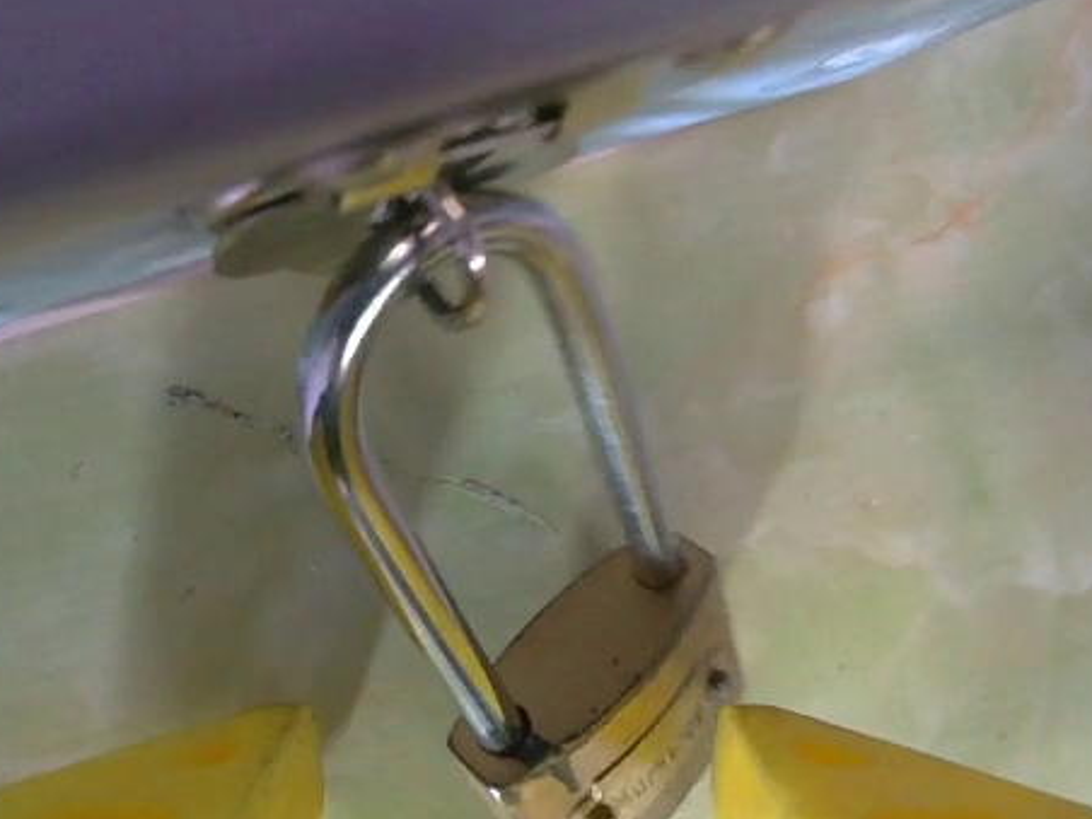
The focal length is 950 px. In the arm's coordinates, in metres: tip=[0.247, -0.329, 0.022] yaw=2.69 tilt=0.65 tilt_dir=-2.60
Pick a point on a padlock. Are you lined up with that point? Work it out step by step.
Padlock: at (607, 692)
Spot straight below the gripper: (515, 692)
Gap right in the picture: about 0.005 m
Gap up in the picture: about 0.003 m
Picture right, in the arm's axes = (cos(yaw), sin(yaw)) = (cos(2.69), sin(2.69)) = (-0.900, 0.436)
Picture up, in the arm's axes = (-sin(yaw), cos(yaw)) = (-0.436, -0.900)
Move = gap right * picture right + gap up * picture up = 0.005 * (-0.900, 0.436) + 0.003 * (-0.436, -0.900) = (-0.006, -0.001) m
Target = tip + move = (0.247, -0.329) + (-0.006, -0.001) = (0.241, -0.330) m
Length of the move = sqrt((-0.006)^2 + (-0.001)^2) = 0.006 m
Lined up (within 0.02 m)? 0.006 < 0.02, so yes
